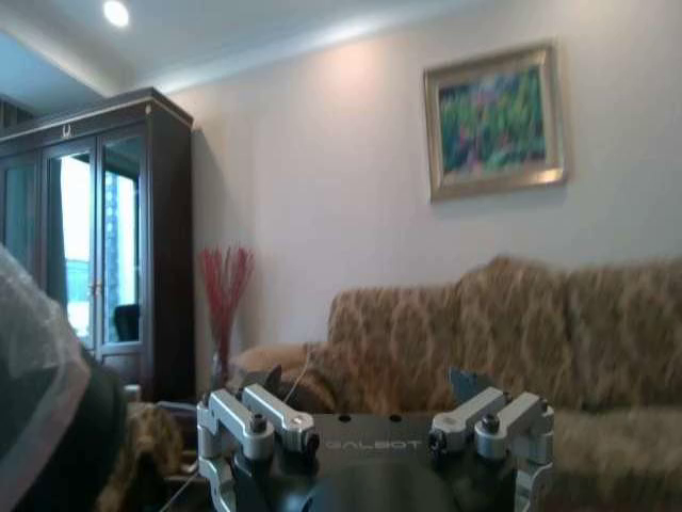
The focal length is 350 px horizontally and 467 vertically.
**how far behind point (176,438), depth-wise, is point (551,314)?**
54cm

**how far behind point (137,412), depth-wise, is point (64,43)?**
146cm

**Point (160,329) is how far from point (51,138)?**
143cm

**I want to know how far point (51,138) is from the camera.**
255cm

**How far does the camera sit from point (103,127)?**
241cm

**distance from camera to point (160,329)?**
227cm

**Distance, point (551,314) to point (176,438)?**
171cm

